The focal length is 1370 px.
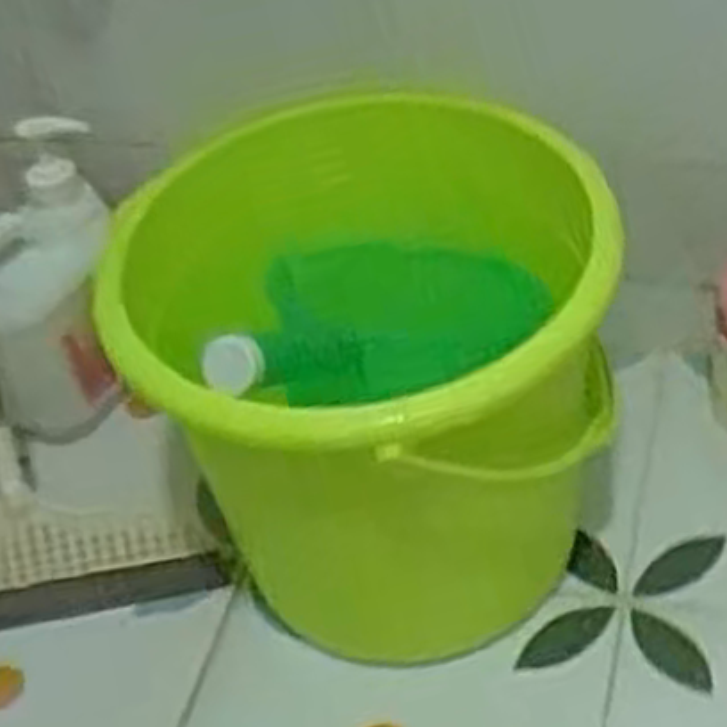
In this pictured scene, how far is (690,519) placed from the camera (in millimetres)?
1067

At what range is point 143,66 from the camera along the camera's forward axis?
120.8 centimetres

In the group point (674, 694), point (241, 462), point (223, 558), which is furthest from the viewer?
point (223, 558)

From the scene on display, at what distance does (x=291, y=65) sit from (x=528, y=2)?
0.751 feet

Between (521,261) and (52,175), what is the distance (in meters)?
0.42

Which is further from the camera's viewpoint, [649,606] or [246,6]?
[246,6]

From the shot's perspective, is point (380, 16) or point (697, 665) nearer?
point (697, 665)

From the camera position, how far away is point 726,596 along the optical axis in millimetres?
1006

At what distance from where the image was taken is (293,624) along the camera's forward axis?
3.288 feet

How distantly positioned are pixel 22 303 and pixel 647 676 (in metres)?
0.58

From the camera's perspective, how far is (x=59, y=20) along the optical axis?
47.07 inches

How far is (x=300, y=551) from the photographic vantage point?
926mm

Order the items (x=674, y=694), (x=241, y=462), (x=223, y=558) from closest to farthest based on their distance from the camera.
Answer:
(x=241, y=462)
(x=674, y=694)
(x=223, y=558)

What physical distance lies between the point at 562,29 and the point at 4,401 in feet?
1.85

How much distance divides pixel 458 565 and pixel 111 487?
42.1 centimetres

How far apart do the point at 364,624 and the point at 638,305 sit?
1.213 ft

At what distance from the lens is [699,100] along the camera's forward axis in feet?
3.35

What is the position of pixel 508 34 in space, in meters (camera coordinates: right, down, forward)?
(0.113, -0.256, 1.055)

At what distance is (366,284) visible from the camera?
1.05 meters

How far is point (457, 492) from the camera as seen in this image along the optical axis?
2.827 ft

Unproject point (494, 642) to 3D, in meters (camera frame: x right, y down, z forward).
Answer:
(0.096, 0.204, 0.997)

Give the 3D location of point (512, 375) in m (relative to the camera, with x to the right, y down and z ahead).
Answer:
(0.085, 0.007, 0.778)
